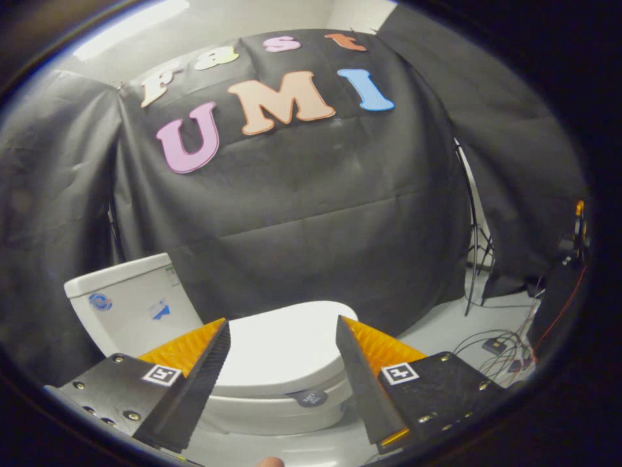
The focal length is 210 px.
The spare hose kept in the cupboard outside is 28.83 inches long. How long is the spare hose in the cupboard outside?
28.83 inches
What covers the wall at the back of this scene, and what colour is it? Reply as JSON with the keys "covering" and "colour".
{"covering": "hanging sheet or curtain", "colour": "black"}
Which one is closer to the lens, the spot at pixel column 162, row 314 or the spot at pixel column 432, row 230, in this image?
That's the spot at pixel column 162, row 314.
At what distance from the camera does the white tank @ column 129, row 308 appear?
Close to 31 centimeters.
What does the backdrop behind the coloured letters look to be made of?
Black fabric
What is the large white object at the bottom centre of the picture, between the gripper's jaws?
A toilet
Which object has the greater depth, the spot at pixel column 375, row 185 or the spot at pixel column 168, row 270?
The spot at pixel column 375, row 185, by depth.
